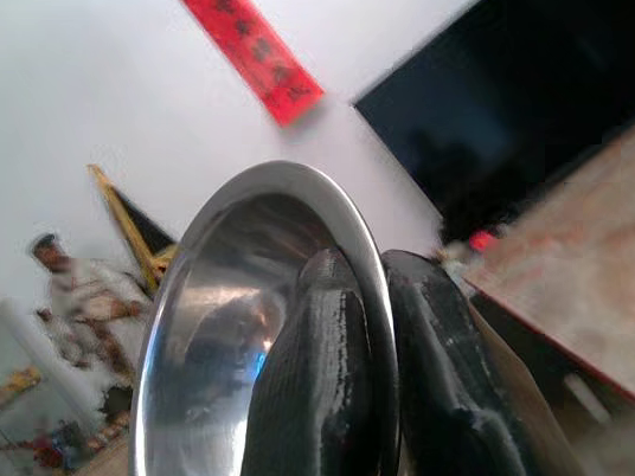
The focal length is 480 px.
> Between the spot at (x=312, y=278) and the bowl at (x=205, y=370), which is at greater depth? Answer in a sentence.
The bowl at (x=205, y=370) is further away.
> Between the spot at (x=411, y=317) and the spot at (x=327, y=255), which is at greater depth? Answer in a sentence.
The spot at (x=327, y=255) is further away.
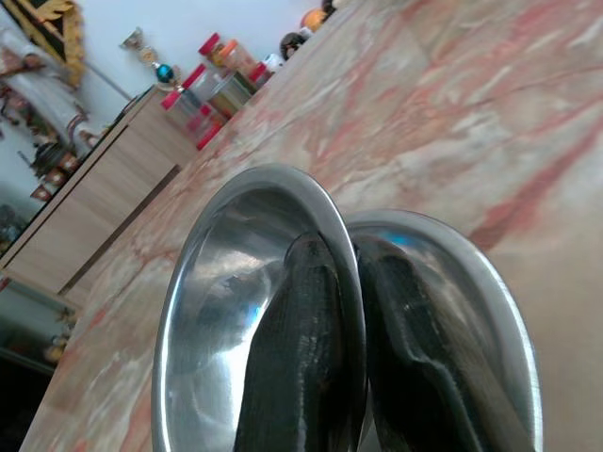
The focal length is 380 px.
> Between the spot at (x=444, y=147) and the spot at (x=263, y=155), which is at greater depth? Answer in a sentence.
The spot at (x=263, y=155) is further away.
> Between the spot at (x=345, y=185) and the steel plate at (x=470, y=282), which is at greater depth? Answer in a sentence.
The spot at (x=345, y=185) is further away.
